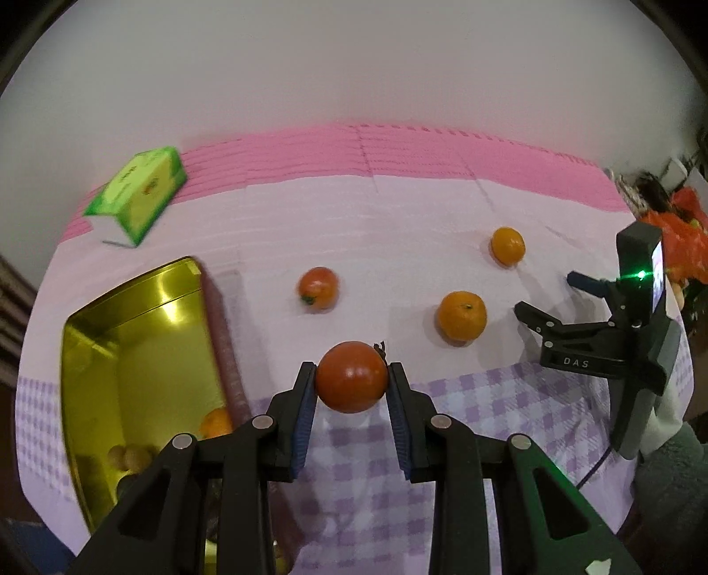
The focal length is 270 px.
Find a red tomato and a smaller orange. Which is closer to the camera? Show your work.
Red tomato: pixel (352, 374), depth: about 10.9 cm
Smaller orange: pixel (507, 242), depth: about 23.3 cm
Compare the depths: 10.9 < 23.3
Closer to the camera: red tomato
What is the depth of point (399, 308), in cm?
22.4
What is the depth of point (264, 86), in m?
0.297
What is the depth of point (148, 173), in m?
0.236
